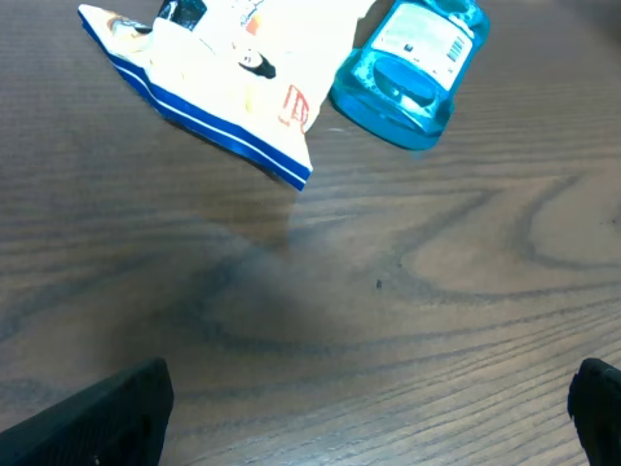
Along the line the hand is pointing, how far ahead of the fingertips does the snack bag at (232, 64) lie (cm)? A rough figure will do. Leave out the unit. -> 15
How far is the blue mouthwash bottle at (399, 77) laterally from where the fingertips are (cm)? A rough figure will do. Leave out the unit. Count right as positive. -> 2
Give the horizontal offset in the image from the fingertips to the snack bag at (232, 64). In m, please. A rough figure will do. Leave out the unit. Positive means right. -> -0.07
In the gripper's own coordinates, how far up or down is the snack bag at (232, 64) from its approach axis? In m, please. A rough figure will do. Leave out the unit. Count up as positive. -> 0.06
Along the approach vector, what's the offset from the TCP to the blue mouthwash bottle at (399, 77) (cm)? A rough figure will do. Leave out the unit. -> 21
